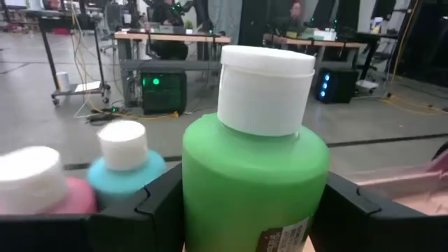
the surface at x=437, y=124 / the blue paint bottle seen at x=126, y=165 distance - 3.82 meters
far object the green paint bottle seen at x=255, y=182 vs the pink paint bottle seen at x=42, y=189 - the pink paint bottle
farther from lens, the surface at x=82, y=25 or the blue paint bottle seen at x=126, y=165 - the surface at x=82, y=25
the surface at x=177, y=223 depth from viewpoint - 0.08 meters
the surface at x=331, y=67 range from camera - 3.18 meters
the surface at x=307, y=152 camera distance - 0.07 meters
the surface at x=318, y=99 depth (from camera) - 3.34 meters
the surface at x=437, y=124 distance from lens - 2.82 meters
